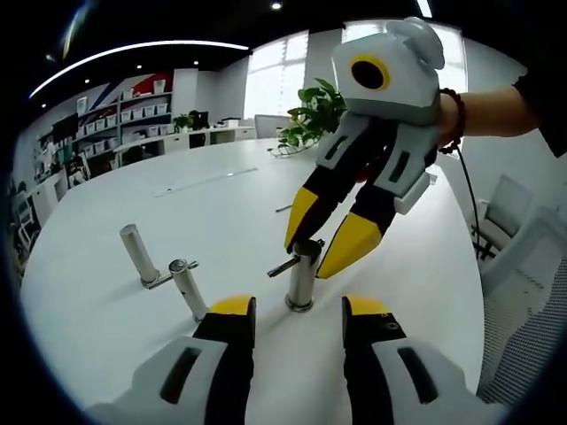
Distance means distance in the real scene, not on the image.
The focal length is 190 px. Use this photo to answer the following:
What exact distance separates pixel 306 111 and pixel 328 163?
663 mm

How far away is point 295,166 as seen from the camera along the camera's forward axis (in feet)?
1.925

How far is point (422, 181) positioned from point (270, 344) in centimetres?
15.8

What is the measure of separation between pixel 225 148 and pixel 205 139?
10.992 feet

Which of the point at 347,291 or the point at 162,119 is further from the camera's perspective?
the point at 162,119

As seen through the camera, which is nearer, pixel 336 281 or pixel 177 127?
pixel 336 281

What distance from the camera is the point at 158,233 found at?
22.3 centimetres

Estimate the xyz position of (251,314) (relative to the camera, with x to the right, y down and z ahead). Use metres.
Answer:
(-0.022, 0.051, 0.085)

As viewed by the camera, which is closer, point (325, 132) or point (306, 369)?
point (306, 369)

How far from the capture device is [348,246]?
0.358 feet

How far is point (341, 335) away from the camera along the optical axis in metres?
0.130

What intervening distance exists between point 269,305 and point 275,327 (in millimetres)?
24

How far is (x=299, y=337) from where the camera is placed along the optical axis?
0.127m

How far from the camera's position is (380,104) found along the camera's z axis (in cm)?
10.7

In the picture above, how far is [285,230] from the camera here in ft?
0.863

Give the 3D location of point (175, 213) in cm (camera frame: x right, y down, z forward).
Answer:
(-20.4, -0.3, 27.5)

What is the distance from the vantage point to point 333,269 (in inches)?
4.46

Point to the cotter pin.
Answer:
(282, 265)
